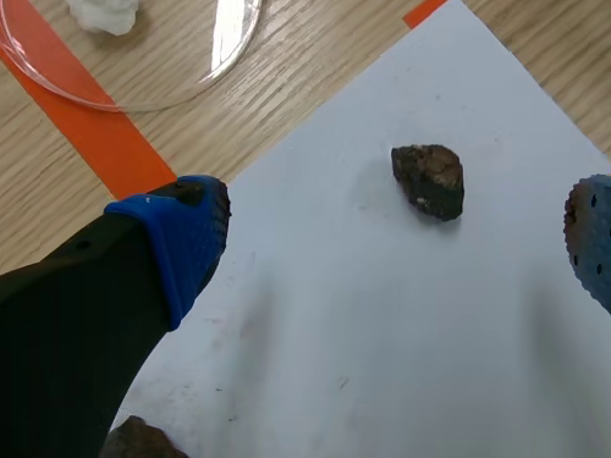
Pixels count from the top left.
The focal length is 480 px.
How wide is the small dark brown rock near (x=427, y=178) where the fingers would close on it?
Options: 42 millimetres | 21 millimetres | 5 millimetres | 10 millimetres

21 millimetres

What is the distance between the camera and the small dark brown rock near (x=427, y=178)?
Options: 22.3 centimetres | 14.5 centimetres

14.5 centimetres

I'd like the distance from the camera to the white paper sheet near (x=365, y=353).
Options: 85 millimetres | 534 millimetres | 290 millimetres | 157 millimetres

157 millimetres

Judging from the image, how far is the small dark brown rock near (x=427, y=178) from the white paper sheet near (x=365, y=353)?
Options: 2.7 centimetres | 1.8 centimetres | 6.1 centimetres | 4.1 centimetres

6.1 centimetres

